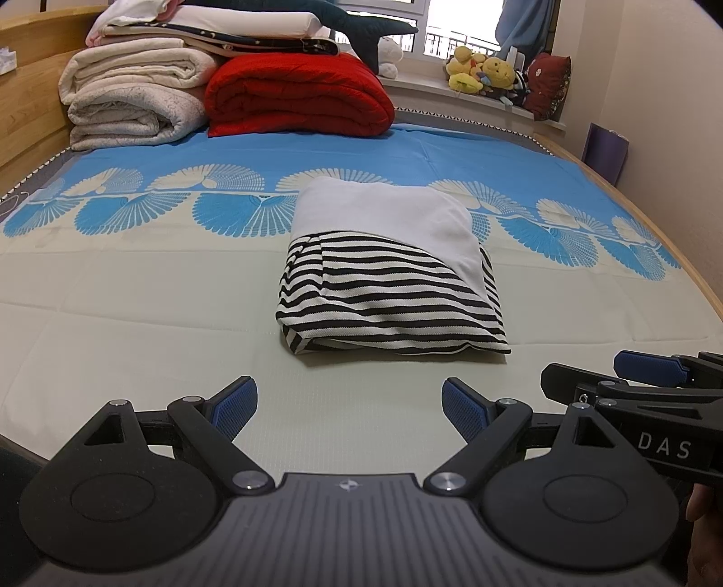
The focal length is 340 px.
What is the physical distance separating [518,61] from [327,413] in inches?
81.21

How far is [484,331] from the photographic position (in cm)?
34.8

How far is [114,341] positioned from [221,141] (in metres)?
0.728

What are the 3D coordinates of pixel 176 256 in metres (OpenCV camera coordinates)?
(-0.261, -0.065, 0.442)

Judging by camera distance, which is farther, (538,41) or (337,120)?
(538,41)

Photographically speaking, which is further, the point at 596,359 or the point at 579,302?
the point at 579,302

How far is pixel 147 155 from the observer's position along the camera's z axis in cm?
75.1

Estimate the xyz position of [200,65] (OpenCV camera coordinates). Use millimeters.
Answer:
(-460, -703, 746)

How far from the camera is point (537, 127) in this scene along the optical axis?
1306 millimetres

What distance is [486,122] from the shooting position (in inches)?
52.17

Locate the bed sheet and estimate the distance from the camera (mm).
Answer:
(135,325), 340 mm

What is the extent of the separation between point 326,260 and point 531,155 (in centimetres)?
112.3

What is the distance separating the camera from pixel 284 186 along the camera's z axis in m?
0.634

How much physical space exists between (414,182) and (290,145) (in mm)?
360

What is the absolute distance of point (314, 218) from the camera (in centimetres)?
40.2

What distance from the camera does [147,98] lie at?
71.9cm

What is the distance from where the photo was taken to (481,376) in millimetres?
341

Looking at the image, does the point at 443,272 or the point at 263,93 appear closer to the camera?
the point at 443,272
